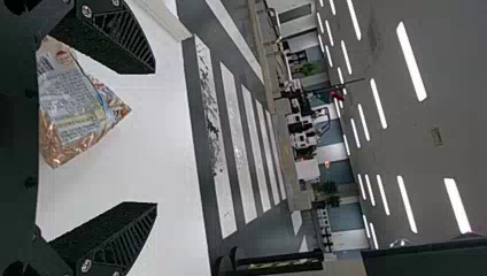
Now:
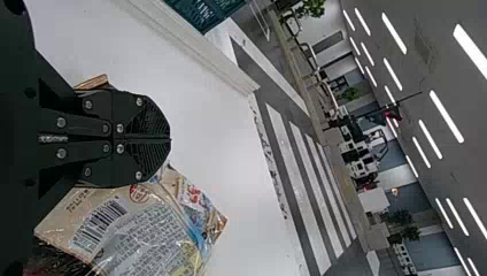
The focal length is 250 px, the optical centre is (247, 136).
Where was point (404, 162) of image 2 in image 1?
[341, 141]
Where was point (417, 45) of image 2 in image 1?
[369, 35]
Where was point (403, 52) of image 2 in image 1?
[358, 38]
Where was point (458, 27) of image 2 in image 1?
[401, 24]
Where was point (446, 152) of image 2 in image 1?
[373, 135]
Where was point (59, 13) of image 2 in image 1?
out of view
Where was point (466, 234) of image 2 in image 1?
[373, 204]
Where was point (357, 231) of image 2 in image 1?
[288, 193]
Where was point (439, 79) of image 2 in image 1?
[379, 70]
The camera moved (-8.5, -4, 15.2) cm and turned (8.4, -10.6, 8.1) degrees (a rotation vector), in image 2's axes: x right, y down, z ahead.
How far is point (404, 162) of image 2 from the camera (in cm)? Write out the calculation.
Same point in image 1: (341, 141)
Lens distortion: small
Without the rotation = (341, 141) rotated by (-8.4, 10.6, -8.1) degrees = (402, 162)
Disparity in x = 402 - 404 = -2 px, too small to triangulate
Depth: about 1293.9 cm
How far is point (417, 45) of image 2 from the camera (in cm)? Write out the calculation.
Same point in image 1: (369, 35)
Lens distortion: small
Without the rotation = (369, 35) rotated by (-8.4, 10.6, -8.1) degrees = (409, 47)
Disparity in x = 409 - 417 = -8 px, too small to triangulate
Depth: about 512.0 cm
